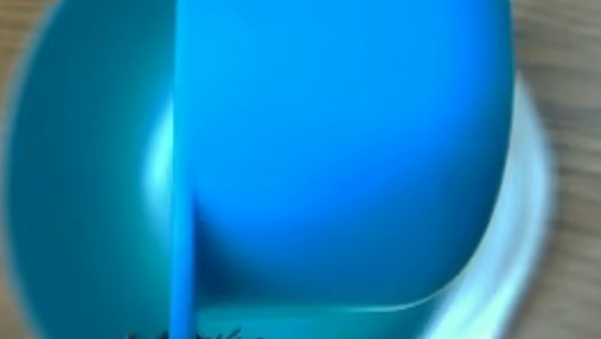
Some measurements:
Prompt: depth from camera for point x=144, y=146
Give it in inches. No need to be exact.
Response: Roughly 12in.

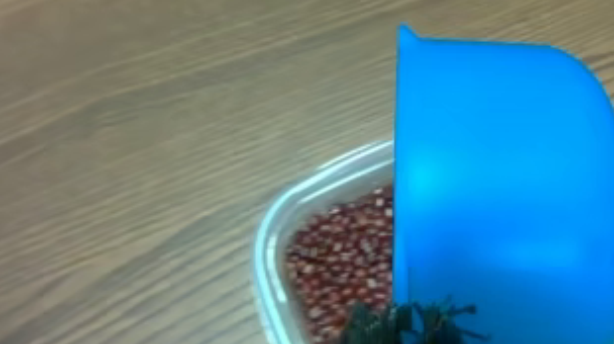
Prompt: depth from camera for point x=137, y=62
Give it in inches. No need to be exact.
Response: Roughly 18in.

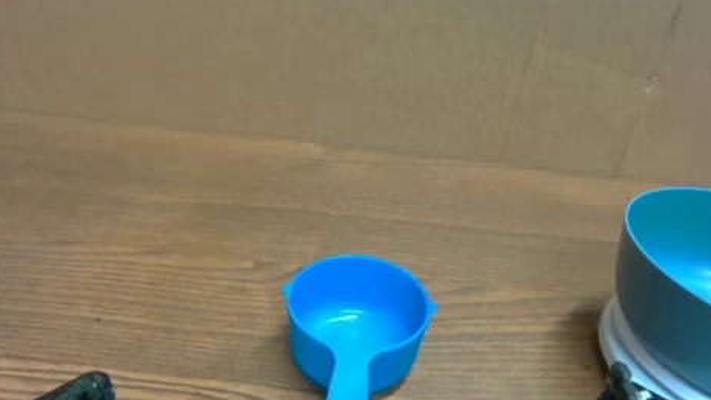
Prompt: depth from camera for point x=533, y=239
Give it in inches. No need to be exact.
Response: Roughly 19in.

